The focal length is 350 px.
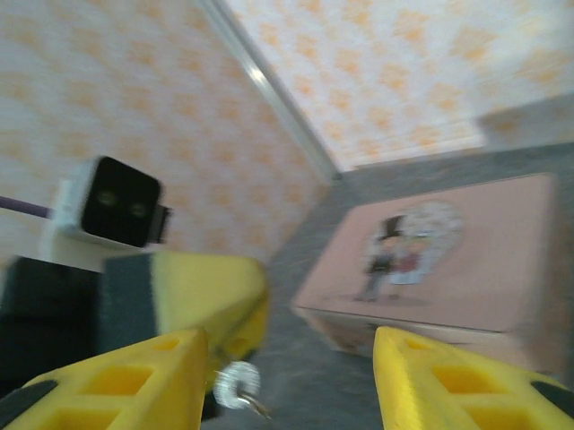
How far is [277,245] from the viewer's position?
2.742 feet

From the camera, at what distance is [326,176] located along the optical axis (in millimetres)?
899

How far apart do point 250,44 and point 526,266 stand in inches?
27.93

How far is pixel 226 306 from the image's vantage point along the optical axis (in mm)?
117

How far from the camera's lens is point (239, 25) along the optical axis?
29.84 inches

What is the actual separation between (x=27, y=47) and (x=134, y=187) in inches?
23.21

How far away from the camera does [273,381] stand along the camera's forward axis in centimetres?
45.6

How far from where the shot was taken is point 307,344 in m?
0.47

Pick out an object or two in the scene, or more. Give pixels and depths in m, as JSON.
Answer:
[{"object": "pink tin", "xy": [448, 260], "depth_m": 0.314}]

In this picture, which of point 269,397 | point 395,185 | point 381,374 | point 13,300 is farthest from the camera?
point 395,185

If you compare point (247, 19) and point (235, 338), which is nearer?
point (235, 338)

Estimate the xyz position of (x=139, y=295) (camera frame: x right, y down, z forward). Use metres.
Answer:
(-0.053, 0.029, 0.123)

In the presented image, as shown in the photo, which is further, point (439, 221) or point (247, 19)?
point (247, 19)

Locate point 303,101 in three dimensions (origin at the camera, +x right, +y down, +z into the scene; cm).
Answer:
(3.0, -25.5, 80.9)

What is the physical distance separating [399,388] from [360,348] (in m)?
0.33

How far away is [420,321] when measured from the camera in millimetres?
284

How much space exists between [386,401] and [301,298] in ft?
1.08

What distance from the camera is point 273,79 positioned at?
31.61 inches
